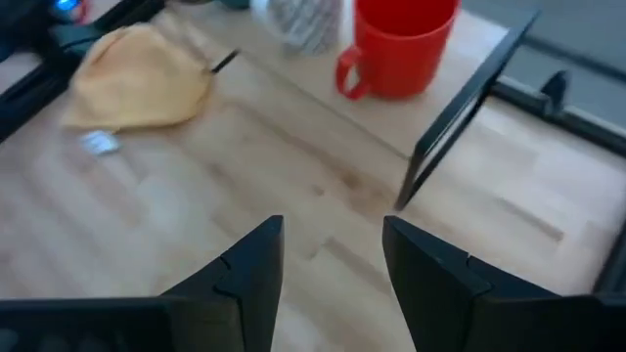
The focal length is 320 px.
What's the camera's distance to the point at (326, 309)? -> 39.0 cm
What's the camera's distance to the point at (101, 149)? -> 51.9 cm
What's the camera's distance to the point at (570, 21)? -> 162.4 cm
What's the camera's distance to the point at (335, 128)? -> 49.6 cm
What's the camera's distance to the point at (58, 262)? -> 45.7 cm
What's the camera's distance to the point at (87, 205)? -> 49.0 cm
